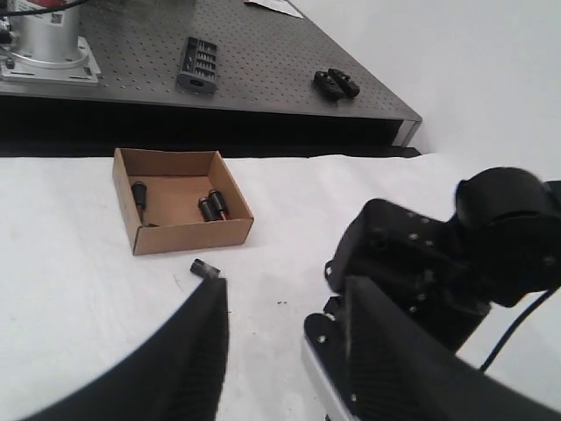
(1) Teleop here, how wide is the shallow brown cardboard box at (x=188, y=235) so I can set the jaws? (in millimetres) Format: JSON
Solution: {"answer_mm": 159}
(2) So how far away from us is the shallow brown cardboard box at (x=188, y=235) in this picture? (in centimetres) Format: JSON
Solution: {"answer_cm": 53.1}
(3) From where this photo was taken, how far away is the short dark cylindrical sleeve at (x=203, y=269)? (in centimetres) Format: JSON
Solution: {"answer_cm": 52.6}
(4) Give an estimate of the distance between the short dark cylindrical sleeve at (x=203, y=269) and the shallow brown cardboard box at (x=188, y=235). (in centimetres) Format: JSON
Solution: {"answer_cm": 4.6}
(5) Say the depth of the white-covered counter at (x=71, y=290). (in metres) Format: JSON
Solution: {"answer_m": 0.461}
